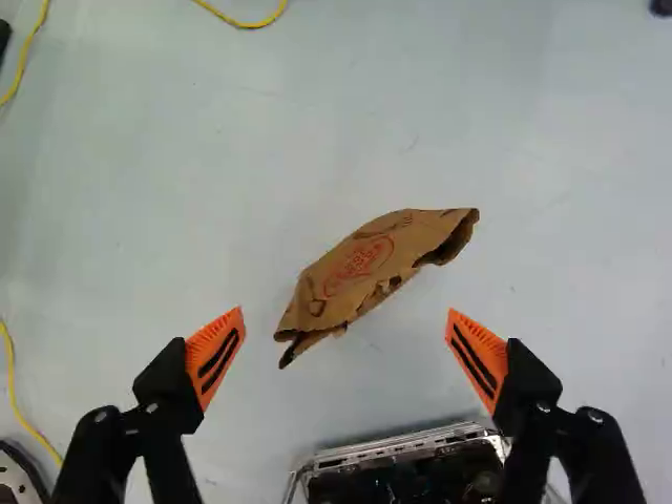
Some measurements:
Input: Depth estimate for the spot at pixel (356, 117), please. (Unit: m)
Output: Depth: 0.671 m.
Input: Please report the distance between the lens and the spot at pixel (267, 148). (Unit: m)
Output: The camera is 0.689 m from the spot at pixel (267, 148).
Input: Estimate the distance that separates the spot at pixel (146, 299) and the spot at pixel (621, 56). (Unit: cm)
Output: That's roughly 146.8 cm.
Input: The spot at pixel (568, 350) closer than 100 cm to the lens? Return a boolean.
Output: true
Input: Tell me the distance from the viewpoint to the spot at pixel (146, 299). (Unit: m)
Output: It's 0.725 m away.
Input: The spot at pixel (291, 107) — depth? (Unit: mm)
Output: Maybe 682 mm.
